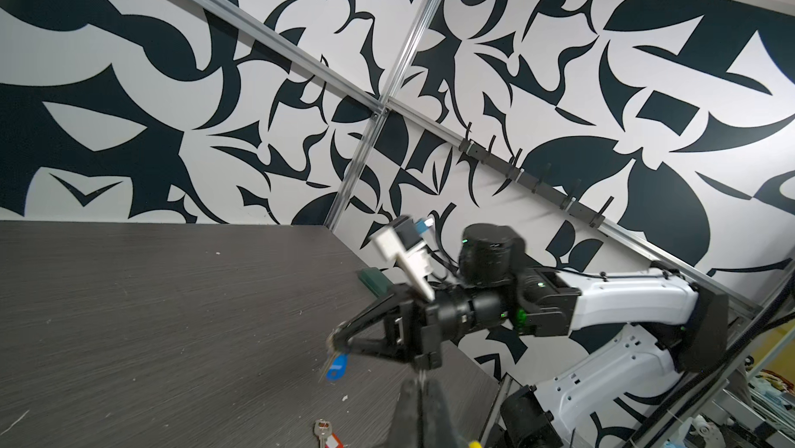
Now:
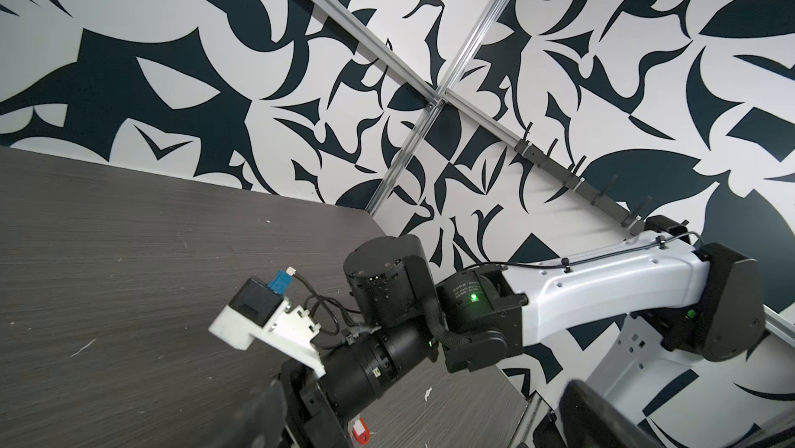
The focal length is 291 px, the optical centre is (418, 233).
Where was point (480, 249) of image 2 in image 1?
[440, 248]
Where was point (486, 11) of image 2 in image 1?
[417, 20]
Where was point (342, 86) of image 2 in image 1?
[281, 105]
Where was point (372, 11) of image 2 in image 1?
[301, 30]
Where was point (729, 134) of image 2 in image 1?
[638, 115]
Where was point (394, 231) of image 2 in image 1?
[355, 242]
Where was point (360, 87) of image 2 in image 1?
[300, 105]
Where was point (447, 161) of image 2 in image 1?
[399, 167]
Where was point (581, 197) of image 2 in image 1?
[523, 187]
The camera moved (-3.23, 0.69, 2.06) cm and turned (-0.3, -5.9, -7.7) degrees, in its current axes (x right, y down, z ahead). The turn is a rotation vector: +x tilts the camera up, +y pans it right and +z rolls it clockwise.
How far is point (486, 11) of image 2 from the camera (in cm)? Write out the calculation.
Match in image 1: (417, 20)
Lens distortion: small, but non-square pixels can throw off triangulation
Depth ≈ 85.2 cm
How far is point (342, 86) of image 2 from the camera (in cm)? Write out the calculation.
Match in image 1: (281, 105)
Lens distortion: small, but non-square pixels can throw off triangulation
Depth ≈ 70.9 cm
